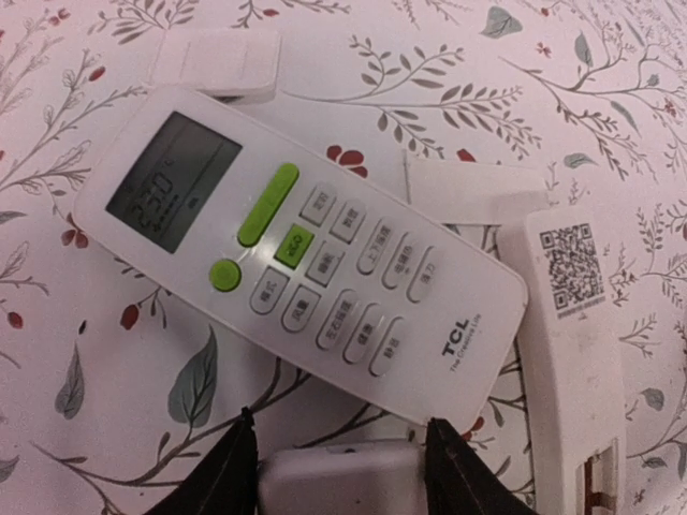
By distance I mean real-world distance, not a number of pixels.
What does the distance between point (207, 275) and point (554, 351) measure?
10.5cm

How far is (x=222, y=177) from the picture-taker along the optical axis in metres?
0.097

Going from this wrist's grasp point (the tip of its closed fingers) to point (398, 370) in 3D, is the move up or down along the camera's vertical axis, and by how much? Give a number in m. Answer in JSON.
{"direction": "up", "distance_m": 0.020}

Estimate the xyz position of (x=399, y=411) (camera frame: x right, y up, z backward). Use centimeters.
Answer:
(1.6, -4.4, -9.4)

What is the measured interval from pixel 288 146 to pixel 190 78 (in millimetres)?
53

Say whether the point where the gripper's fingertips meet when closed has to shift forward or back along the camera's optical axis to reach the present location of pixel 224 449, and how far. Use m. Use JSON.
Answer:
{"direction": "back", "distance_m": 0.019}

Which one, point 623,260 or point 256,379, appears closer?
point 256,379

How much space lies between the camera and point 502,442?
112 mm

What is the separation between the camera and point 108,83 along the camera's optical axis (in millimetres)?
112

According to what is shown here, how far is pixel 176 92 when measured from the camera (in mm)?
100

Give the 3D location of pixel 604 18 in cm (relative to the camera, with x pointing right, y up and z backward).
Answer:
(18.3, 16.2, -17.2)

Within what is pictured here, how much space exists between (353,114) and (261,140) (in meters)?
0.040

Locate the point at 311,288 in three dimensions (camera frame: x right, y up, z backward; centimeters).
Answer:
(-0.8, -0.9, -9.6)

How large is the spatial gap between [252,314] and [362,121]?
0.076 metres

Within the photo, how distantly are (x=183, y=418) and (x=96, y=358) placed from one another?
35 millimetres

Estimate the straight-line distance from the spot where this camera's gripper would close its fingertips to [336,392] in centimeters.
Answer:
1.6

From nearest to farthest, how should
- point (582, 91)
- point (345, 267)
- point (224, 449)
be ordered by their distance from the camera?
point (224, 449), point (345, 267), point (582, 91)

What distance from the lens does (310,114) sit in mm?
121

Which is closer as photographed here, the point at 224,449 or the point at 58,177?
the point at 224,449

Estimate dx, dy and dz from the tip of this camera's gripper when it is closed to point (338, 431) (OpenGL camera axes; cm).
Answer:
(-0.1, -0.4, -1.1)

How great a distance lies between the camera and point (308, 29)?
12.9cm

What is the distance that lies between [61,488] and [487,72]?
237mm

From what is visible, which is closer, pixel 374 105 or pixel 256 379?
pixel 256 379

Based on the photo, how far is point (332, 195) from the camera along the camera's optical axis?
0.101 m

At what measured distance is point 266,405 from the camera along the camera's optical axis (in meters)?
0.103

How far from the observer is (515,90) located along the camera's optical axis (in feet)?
0.458

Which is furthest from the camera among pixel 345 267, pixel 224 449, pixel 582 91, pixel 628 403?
pixel 582 91
